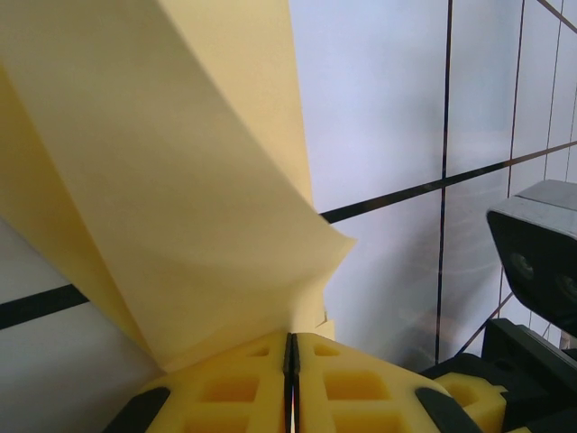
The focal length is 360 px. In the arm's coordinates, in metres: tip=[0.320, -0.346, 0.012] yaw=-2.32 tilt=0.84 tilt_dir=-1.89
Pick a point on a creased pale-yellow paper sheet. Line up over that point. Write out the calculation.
Creased pale-yellow paper sheet: at (189, 196)
Spot straight below the gripper: (279, 342)
Offset right in the picture ~ -0.027 m
Offset up in the picture ~ 0.042 m
Picture right, in the arm's axes = (cos(yaw), sin(yaw)) = (cos(-2.32), sin(-2.32)) = (-0.681, -0.732)
Picture up, in the arm's axes = (-sin(yaw), cos(yaw)) = (0.732, -0.681)
Move = offset right * picture right + offset up * picture up = -0.027 * (-0.681, -0.732) + 0.042 * (0.732, -0.681) = (0.049, -0.009) m
New position = tip + move = (0.320, -0.346) + (0.049, -0.009) = (0.369, -0.355) m
Length of the move = sqrt(0.049**2 + (-0.009)**2) = 0.050 m
Already lined up (within 0.02 m)? 0.050 >= 0.02, so no
